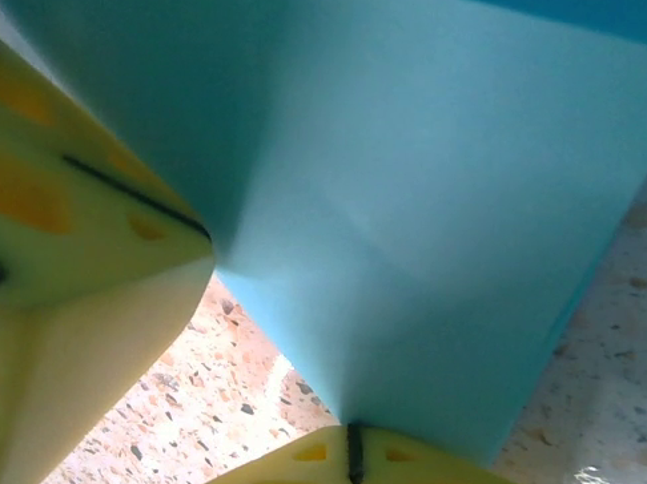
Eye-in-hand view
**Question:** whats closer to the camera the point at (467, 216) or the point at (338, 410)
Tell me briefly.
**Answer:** Going with the point at (467, 216).

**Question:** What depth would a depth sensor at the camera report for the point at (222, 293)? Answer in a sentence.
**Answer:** It's roughly 3.6 inches from the lens.

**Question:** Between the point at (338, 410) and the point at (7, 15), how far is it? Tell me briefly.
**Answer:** Looks like 3.2 inches.

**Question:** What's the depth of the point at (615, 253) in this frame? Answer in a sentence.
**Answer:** It's roughly 2.3 inches from the lens.

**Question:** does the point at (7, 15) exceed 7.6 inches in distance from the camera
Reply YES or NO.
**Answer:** NO

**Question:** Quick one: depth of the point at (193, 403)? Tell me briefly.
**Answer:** 4.4 inches from the camera.

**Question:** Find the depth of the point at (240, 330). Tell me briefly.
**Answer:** Somewhere near 3.7 inches.

